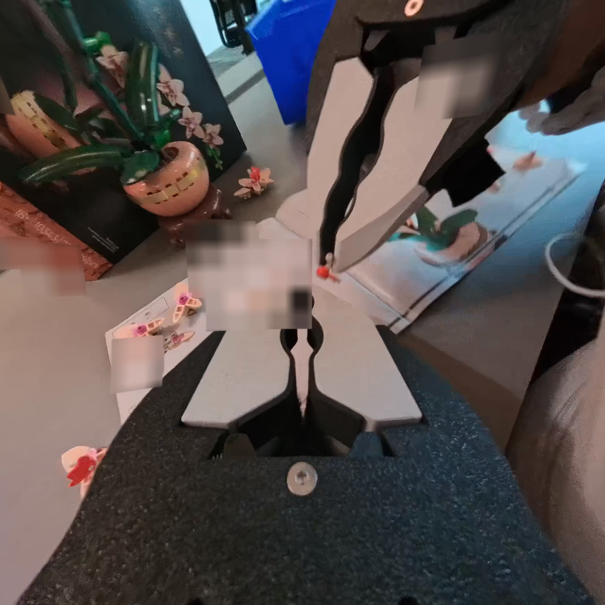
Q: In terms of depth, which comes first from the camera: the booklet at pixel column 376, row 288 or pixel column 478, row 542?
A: That would be pixel column 478, row 542.
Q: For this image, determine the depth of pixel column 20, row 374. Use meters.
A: It's about 0.236m away.
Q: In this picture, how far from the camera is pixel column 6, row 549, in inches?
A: The camera is 6.1in from pixel column 6, row 549.
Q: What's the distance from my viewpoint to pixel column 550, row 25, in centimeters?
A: Its depth is about 7.6cm.
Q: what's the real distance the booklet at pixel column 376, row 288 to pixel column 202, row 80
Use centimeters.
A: Roughly 31.2cm in a straight line.
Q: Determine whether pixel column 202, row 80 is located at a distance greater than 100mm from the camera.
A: yes
